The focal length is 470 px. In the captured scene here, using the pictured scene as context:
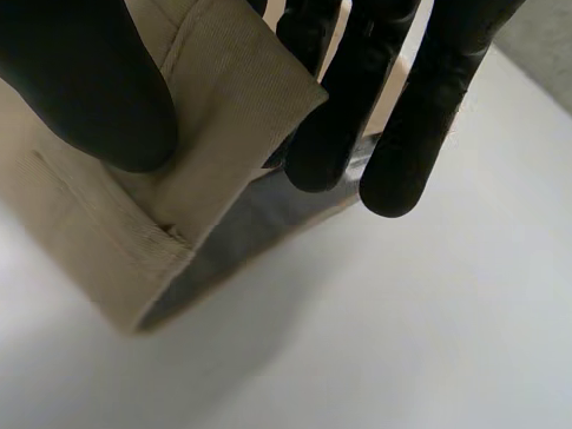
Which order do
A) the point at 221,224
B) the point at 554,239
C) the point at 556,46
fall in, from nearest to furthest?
the point at 221,224
the point at 554,239
the point at 556,46

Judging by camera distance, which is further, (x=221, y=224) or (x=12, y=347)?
(x=221, y=224)

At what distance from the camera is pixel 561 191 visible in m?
0.42

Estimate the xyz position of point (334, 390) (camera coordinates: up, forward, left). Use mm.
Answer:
(-73, 196, -20)

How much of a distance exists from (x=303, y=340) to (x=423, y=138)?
11.5 centimetres

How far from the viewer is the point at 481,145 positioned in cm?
39.9

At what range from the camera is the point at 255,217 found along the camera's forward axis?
0.23 metres

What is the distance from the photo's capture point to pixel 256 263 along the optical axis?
21.4 cm

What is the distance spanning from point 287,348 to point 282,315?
0.01m

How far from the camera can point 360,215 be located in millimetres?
270

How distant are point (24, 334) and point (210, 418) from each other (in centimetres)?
7.1

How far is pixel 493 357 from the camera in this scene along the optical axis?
0.826 feet

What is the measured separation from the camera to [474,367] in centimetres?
24.2

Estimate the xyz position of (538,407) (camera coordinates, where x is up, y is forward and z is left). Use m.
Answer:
(-0.098, 0.248, -0.128)

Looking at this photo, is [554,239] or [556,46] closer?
[554,239]

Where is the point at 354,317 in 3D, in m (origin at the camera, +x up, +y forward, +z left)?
(-0.049, 0.224, -0.032)

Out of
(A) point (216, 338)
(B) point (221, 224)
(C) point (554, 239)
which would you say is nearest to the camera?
(A) point (216, 338)

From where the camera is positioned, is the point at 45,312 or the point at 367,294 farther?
the point at 367,294

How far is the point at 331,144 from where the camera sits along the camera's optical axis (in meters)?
0.13

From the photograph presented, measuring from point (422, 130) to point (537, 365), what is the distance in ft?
0.68

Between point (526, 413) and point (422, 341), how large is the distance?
0.06m

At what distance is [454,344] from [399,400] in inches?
2.04

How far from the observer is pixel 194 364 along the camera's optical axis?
17.2cm
